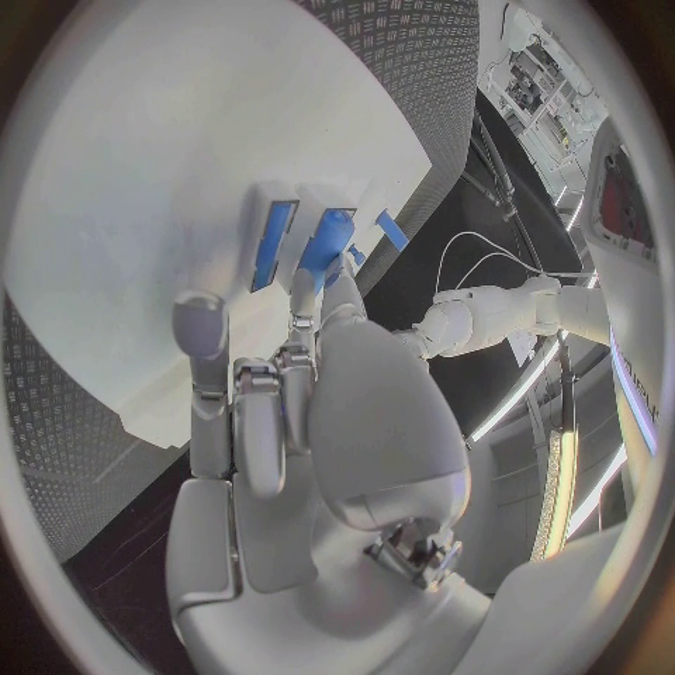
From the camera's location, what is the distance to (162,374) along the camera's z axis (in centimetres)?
10.4

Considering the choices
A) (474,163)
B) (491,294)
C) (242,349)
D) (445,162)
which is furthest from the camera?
(474,163)

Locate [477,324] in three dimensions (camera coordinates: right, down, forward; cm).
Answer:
(29.8, -1.9, 31.6)

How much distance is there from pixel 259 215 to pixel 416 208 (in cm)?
37.2

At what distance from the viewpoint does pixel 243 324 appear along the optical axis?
15.7cm

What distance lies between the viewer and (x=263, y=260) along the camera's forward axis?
0.333 feet

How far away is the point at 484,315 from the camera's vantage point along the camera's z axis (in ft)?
1.019

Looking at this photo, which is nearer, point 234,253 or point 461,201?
point 234,253

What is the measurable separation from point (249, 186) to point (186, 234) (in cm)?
3.3

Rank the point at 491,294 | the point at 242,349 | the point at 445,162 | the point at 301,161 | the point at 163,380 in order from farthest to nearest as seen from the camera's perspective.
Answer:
1. the point at 491,294
2. the point at 445,162
3. the point at 242,349
4. the point at 163,380
5. the point at 301,161

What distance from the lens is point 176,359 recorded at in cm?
10.8

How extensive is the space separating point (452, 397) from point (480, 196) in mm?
834

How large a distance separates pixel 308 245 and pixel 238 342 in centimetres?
10.7

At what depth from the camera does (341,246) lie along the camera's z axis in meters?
0.119

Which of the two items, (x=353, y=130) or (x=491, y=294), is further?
(x=491, y=294)

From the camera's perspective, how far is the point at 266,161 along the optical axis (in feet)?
0.224

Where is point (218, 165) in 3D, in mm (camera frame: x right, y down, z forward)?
(-43, -53, 54)

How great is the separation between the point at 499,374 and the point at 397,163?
1.172 metres

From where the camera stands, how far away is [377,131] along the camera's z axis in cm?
9.8

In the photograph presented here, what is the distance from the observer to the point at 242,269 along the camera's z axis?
0.357 ft

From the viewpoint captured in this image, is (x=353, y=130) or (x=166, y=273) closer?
(x=166, y=273)

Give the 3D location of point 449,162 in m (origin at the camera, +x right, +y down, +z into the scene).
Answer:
(0.222, -0.260, 0.255)

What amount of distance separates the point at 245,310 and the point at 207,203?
0.089 m
